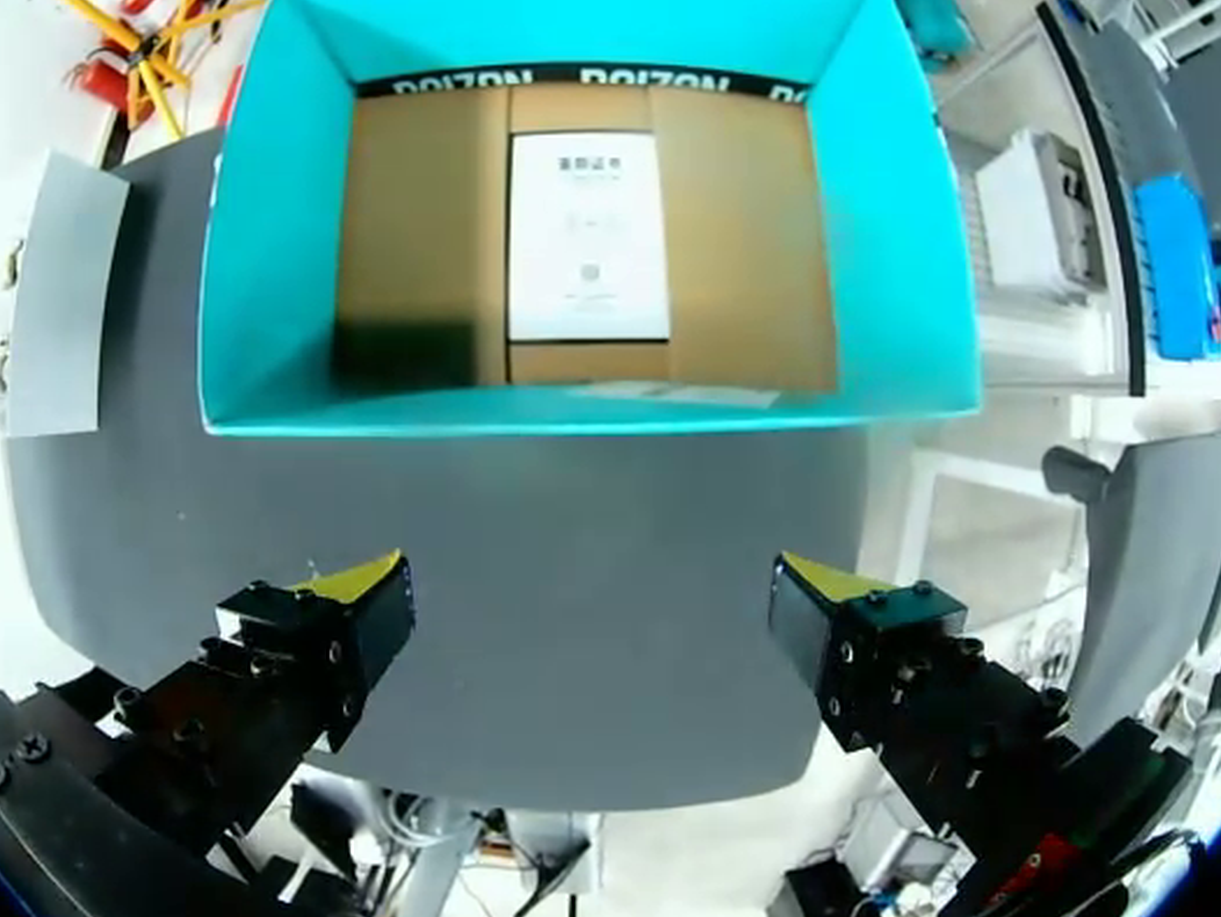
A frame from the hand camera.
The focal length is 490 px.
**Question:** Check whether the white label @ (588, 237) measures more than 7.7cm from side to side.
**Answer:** Yes

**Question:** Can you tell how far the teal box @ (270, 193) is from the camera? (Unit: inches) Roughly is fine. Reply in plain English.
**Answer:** The range from the camera to the teal box @ (270, 193) is 9in.

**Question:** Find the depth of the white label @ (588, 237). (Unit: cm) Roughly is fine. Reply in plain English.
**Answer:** The white label @ (588, 237) lies at roughly 34cm from the camera.

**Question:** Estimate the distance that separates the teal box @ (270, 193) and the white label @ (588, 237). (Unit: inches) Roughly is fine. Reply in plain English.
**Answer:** The 3D distance between the teal box @ (270, 193) and the white label @ (588, 237) comes to 9in.

